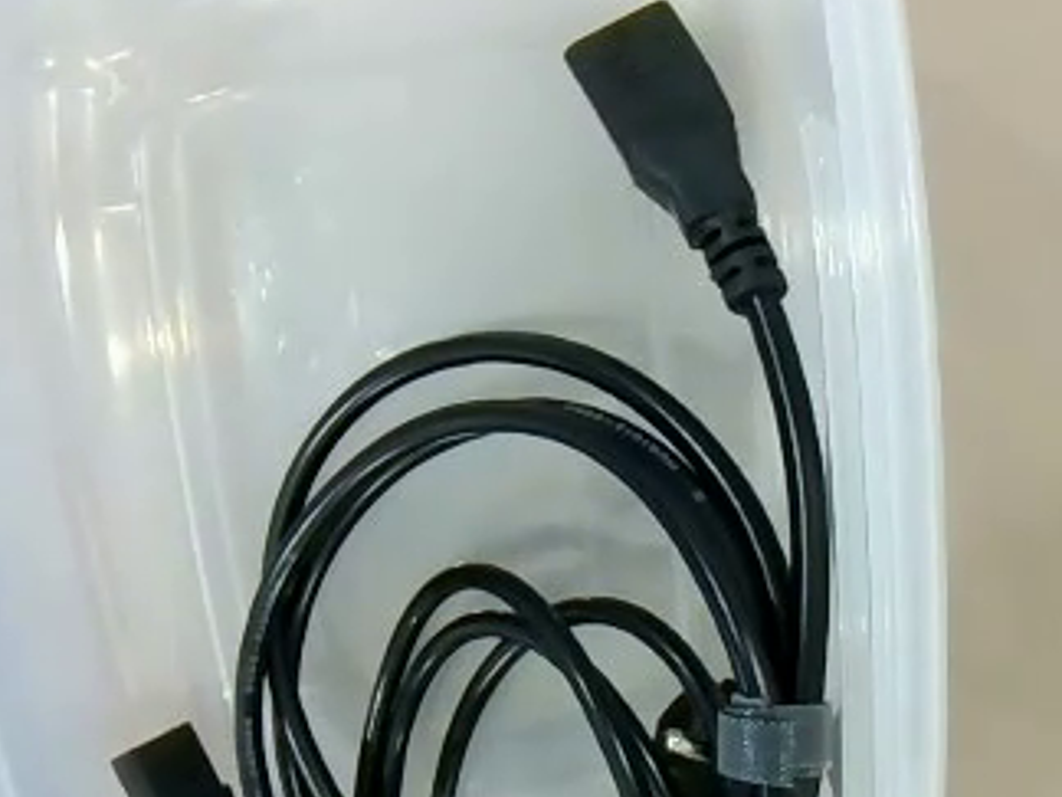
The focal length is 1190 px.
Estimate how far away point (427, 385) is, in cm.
26.2
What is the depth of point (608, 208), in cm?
24.4
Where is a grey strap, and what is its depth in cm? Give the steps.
Location: (771, 746)
Edge pixels: (771, 786), (778, 707)
Size in pixels = √((778 - 771)² + (786 - 707)²) = 79 px
Real size ≈ 1.2 cm
Distance from the camera = focal length × real size / size in pixels = 1190 × 1.2 / 79 = 18.1 cm
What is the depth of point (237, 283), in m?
0.262
